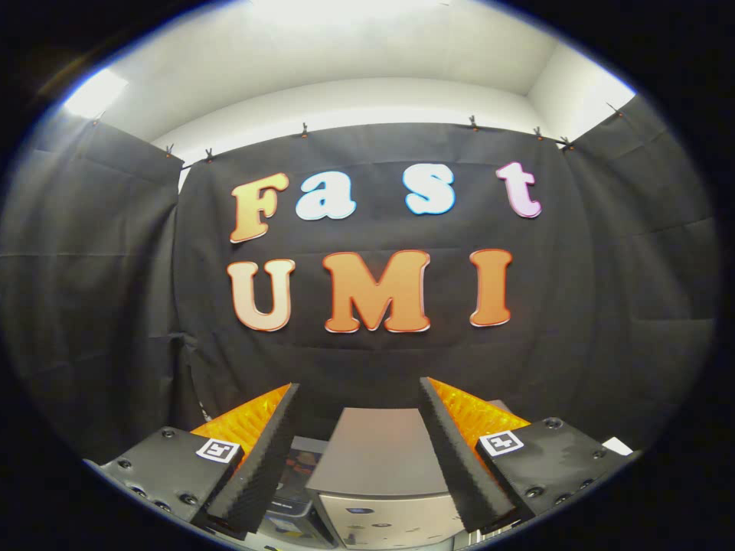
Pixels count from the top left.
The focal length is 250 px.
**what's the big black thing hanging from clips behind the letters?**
A black cloth backdrop

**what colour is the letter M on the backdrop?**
The letter M is orange.

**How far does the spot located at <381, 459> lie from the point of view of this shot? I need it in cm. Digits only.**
32.4

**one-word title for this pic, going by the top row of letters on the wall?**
Fast

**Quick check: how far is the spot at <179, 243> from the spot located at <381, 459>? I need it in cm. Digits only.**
120.7

